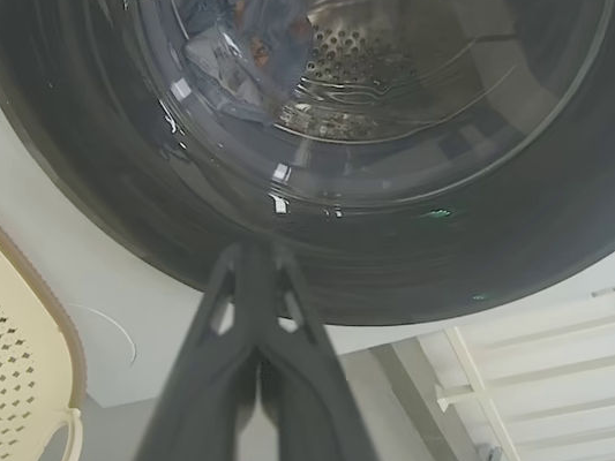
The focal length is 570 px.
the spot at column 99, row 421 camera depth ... 67.7 cm
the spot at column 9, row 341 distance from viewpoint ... 48.3 cm
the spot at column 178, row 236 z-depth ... 43.4 cm
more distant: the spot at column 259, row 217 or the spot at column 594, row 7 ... the spot at column 259, row 217
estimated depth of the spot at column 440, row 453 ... 189.6 cm
